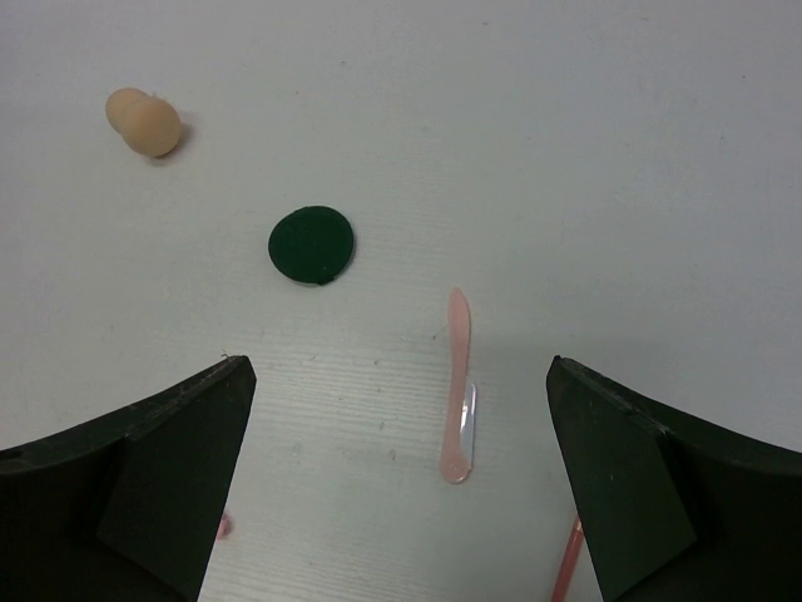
how far do I still have to push forward to be even with the pink stick at 458,383
a. 1 centimetre
b. 6 centimetres
c. 2 centimetres
d. 3 centimetres
b
In this wrist-cam shot, is the dark-green round compact at 311,245 right of the fingers?
a. Yes
b. No
b
Distance, please: fingertips to the beige sponge at 144,122.
a. 115 centimetres
b. 71 centimetres
c. 27 centimetres
d. 44 centimetres
c
Estimate the straight-line distance from the gripper tips to the thin pink pencil at 567,565.
a. 53 centimetres
b. 16 centimetres
c. 9 centimetres
d. 29 centimetres
b
How much do the fingers need to go left or right to get in line with the pink stick at 458,383?
a. right 3 centimetres
b. left 3 centimetres
a
If the gripper moves 6 centimetres in the direction it points, is it still short of the dark-green round compact at 311,245, or not?
a. Yes
b. No
a
